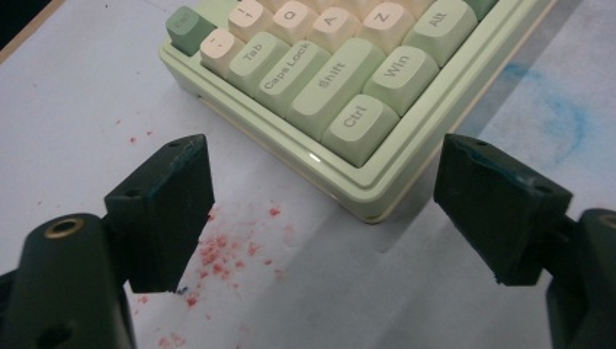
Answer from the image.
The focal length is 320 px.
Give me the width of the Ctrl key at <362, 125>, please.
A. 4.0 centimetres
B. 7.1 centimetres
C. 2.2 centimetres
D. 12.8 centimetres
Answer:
C
